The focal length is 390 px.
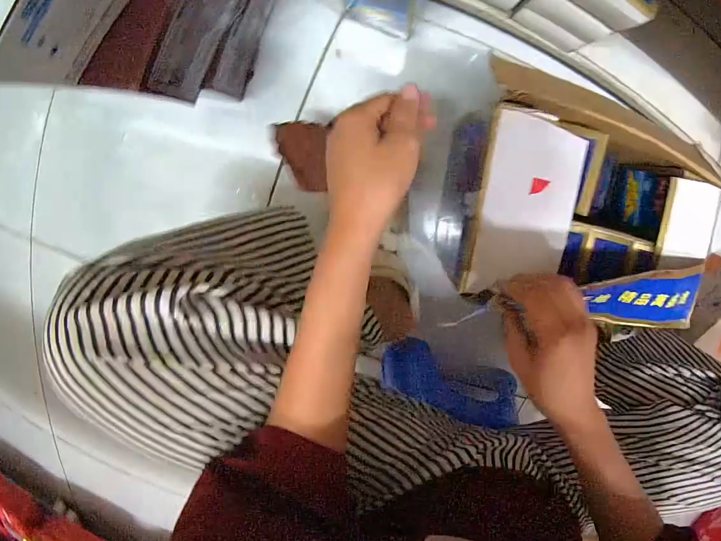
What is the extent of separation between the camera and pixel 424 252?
560 mm

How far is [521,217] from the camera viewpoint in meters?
0.343

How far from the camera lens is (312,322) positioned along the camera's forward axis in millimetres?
240

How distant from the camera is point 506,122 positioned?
0.325 meters

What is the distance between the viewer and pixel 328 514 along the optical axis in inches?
10.84

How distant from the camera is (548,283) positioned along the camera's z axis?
0.267 metres

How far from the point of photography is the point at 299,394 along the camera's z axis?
0.796 ft

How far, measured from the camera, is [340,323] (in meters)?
0.236
